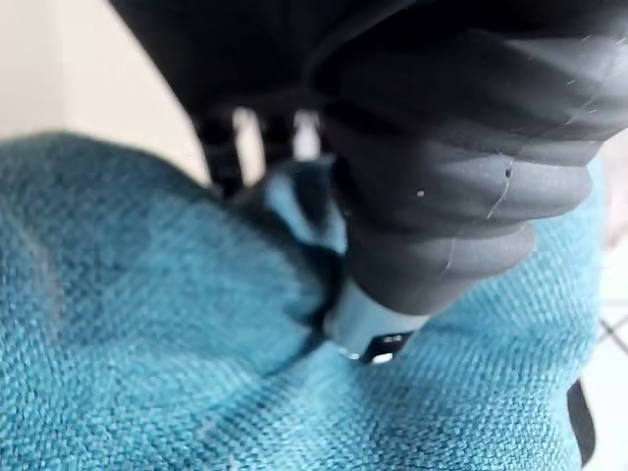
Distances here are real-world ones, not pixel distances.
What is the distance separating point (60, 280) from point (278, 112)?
7.7 cm

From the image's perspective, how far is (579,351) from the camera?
0.290 feet

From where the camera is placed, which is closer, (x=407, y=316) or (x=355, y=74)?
(x=355, y=74)

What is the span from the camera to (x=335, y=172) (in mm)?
84

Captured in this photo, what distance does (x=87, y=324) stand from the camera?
7.3 cm

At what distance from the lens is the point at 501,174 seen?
0.198 ft

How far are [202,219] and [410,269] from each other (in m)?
0.058

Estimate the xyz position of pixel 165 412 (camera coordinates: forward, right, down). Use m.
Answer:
(0.075, -0.038, 0.039)

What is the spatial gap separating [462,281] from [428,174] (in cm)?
3.1

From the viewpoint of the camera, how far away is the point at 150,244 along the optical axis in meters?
0.080

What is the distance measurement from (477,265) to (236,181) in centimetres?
13.3

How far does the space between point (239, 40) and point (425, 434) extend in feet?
0.393

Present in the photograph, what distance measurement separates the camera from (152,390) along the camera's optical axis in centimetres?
7.5

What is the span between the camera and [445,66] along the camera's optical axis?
0.053 m

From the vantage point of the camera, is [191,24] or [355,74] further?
[191,24]

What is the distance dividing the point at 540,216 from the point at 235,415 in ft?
0.287

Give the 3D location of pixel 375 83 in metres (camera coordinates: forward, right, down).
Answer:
(0.061, 0.011, -0.033)

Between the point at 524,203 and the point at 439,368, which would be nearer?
the point at 524,203

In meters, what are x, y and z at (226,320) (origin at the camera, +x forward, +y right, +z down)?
(0.089, -0.027, 0.020)

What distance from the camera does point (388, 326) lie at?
0.295 ft

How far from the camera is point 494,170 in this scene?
0.060m
